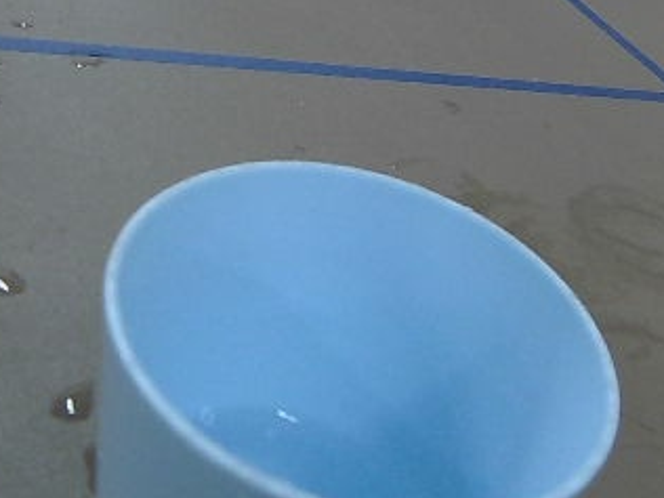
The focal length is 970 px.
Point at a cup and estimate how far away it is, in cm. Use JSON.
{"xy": [360, 400], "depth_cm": 18.9}
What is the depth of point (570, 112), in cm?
44.2
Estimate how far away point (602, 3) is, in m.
0.60
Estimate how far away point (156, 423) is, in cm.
12.3
